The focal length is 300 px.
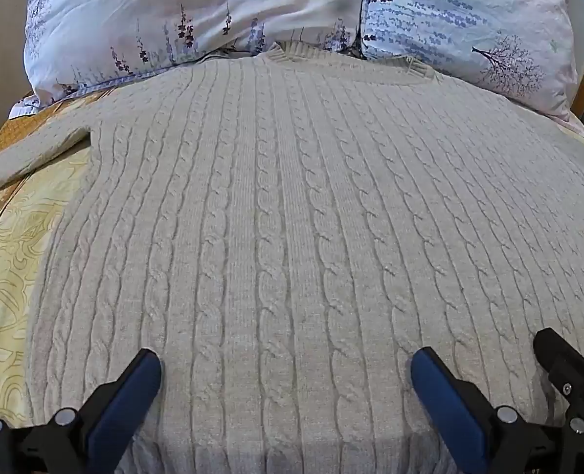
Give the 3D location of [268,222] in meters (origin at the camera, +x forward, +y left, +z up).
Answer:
(0.153, 0.012, 0.007)

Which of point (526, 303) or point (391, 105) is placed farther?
point (391, 105)

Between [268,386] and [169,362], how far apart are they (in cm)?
4.1

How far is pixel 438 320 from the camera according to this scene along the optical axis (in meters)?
0.118

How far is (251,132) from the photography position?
0.214 meters

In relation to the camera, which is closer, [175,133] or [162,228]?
[162,228]

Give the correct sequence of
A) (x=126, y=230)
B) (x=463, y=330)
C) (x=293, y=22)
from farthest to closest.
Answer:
(x=293, y=22)
(x=126, y=230)
(x=463, y=330)

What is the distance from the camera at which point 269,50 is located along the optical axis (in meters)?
0.342

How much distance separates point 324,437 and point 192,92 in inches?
11.87

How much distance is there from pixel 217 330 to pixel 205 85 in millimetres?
262

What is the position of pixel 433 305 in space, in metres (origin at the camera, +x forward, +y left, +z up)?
(0.123, -0.064, -0.030)

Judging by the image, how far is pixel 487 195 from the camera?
17.7 cm

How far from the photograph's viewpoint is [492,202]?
0.566 ft

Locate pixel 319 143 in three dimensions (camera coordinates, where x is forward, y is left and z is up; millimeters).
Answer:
(205, -19, 67)

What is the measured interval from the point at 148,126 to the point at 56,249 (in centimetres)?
12.7

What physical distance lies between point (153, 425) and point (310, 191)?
0.462ft

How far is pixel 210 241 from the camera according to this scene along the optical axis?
14.5 centimetres

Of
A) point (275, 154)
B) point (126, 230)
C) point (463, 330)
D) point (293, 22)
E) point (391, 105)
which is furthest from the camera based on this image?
point (293, 22)

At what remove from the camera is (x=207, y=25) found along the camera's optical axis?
30.8 centimetres

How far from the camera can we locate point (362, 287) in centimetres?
12.9

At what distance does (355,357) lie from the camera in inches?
4.26

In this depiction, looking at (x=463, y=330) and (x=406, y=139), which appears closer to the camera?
(x=463, y=330)

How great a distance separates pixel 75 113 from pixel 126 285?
31.3cm
